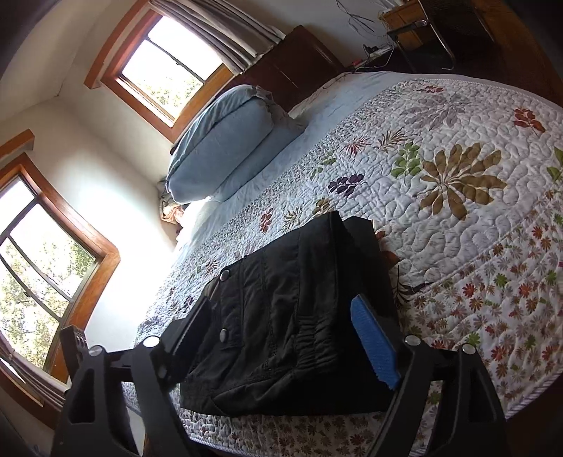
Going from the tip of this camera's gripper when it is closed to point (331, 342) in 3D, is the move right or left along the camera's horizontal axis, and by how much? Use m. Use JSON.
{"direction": "right", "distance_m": 0.034}

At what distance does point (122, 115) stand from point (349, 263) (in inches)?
114.61

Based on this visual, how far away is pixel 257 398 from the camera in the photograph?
0.153 metres

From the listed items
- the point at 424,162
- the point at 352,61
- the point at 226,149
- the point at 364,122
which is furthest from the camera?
the point at 352,61

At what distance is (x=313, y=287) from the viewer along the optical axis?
0.187 metres

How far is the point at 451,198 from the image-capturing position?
203 mm

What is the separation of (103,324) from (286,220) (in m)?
1.648

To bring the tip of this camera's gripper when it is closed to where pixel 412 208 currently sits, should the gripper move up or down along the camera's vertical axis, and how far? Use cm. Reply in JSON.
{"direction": "up", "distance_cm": 7.8}

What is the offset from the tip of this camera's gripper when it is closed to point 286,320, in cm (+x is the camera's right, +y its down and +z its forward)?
(0.3, 3.6, 5.8)

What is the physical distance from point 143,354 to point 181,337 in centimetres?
2.0

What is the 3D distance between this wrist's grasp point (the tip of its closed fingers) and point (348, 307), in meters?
0.063

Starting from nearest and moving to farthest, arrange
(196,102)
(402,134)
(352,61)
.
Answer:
1. (402,134)
2. (352,61)
3. (196,102)

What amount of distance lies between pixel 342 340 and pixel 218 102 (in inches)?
47.23

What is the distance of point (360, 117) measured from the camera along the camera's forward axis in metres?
0.552

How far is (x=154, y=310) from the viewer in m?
0.910

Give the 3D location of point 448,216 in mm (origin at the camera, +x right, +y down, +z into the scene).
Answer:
(196, -27, 197)

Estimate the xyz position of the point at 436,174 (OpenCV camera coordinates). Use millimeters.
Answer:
(219, -92, 237)

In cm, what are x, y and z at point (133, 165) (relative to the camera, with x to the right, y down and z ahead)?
(-184.7, -92.8, 212.3)

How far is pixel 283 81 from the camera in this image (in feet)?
4.958

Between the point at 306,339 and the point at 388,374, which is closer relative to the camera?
the point at 388,374

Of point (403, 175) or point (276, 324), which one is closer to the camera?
point (276, 324)

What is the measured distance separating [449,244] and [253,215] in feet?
2.149

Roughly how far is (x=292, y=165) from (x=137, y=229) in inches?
71.92

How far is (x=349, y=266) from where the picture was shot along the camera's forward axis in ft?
0.622

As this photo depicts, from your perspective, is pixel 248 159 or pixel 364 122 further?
pixel 248 159

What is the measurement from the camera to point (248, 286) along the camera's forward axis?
0.826ft

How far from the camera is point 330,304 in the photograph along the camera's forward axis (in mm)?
165
